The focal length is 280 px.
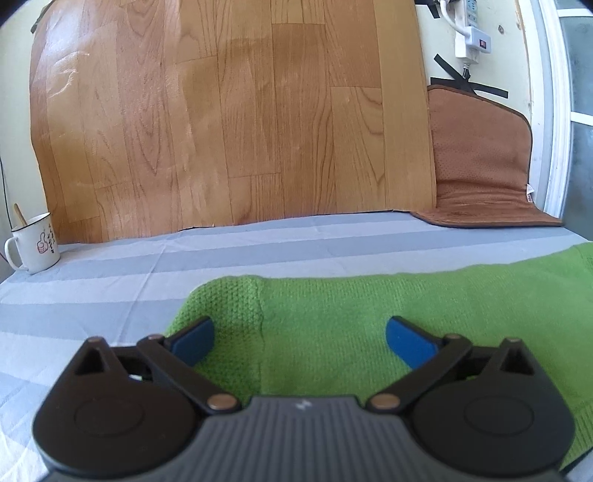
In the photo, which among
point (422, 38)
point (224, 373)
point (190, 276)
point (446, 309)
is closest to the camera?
point (224, 373)

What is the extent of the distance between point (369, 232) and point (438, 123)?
0.250m

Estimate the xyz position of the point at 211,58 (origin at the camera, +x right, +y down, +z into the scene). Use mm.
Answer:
(-141, -309, 333)

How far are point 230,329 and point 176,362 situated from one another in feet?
0.224

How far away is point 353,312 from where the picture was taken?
0.155 m

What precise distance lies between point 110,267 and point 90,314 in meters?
0.113

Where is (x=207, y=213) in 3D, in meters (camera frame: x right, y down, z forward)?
(-0.156, -0.073, 0.435)

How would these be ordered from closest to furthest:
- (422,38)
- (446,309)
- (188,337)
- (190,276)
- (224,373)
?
1. (188,337)
2. (224,373)
3. (446,309)
4. (190,276)
5. (422,38)

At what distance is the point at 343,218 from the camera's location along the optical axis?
43.8 cm

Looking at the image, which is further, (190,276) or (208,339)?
(190,276)

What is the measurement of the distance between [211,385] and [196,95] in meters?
0.432

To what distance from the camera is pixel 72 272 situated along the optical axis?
0.300m

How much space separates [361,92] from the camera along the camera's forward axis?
386 millimetres

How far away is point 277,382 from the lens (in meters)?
0.126

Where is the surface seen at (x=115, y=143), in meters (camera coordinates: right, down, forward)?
(-0.318, -0.194, 0.364)

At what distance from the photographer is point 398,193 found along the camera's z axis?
45.6 cm

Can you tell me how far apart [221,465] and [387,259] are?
0.966 feet

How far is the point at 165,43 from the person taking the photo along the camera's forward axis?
0.301 metres

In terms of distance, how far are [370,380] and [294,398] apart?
73 millimetres

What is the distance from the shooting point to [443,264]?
29.1 centimetres

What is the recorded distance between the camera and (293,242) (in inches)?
14.16

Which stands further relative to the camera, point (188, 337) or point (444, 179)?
point (444, 179)

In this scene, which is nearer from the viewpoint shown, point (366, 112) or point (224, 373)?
point (224, 373)
